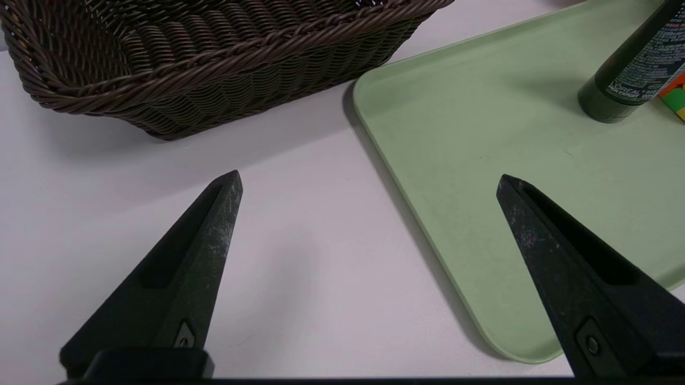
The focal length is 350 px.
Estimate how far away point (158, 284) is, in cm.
7.4
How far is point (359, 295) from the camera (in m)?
0.250
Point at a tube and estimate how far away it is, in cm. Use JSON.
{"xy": [637, 64], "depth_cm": 26.5}
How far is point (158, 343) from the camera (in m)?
0.064
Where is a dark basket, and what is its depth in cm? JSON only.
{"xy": [214, 64], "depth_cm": 20.8}
